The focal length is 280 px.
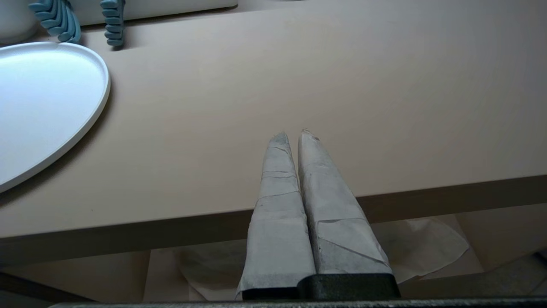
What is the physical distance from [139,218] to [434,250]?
633mm

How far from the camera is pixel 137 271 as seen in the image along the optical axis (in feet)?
1.99

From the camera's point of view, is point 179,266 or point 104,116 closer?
point 104,116

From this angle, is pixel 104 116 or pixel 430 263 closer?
pixel 104 116

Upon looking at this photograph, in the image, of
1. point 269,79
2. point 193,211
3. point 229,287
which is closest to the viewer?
point 193,211

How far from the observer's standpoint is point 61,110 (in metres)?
0.29

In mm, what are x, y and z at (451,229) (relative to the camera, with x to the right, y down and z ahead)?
(405, 170, 628)

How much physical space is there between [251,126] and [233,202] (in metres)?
0.08

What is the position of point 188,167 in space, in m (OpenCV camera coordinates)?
(-0.076, 0.010, 0.240)

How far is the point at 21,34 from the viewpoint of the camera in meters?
0.39

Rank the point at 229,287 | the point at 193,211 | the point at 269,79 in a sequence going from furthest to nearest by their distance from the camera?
the point at 229,287, the point at 269,79, the point at 193,211

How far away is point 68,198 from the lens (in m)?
0.22

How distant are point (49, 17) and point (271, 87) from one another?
0.29 metres

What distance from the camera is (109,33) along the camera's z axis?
35.2 centimetres

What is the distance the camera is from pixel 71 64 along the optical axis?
33.4 centimetres

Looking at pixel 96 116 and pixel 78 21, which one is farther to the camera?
pixel 78 21

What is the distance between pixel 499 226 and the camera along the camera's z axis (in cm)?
53.7

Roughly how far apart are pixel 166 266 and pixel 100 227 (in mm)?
496

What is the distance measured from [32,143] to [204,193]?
0.18 m

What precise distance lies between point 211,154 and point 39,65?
0.894 ft

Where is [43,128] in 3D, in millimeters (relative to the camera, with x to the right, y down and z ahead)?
(-232, -27, 274)

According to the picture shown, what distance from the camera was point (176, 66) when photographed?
337 millimetres

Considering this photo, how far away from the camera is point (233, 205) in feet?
0.71
